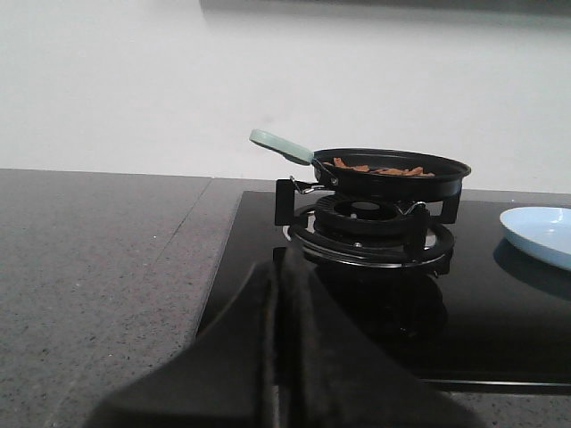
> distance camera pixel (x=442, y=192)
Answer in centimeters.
40.0
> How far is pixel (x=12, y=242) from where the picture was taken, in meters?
0.442
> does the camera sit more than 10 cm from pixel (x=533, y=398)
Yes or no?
yes
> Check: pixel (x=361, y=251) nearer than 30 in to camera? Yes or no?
yes
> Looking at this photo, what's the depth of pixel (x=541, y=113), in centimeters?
72.5
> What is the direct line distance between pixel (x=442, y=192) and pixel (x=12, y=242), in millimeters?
422
